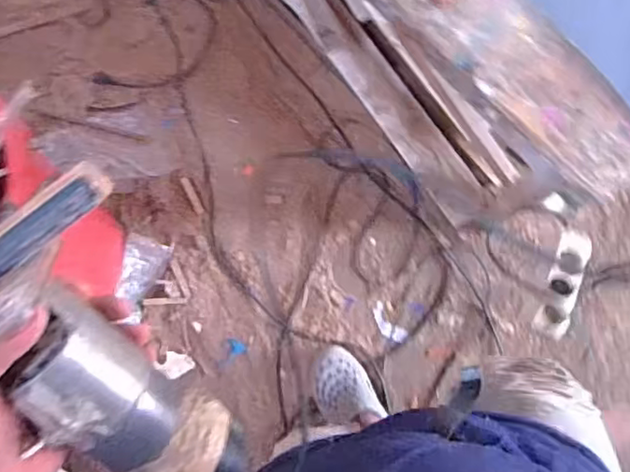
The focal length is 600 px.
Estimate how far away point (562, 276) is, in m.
0.899
